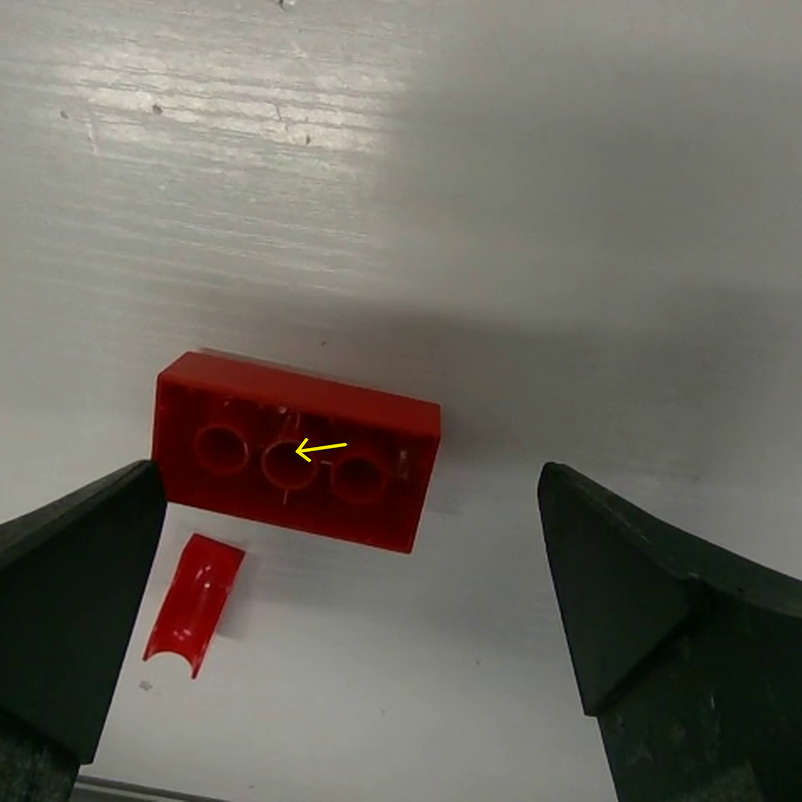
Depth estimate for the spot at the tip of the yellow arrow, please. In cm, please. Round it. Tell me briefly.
The depth is 15 centimeters.
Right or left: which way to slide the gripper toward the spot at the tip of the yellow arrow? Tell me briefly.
Pretty sure it's left.
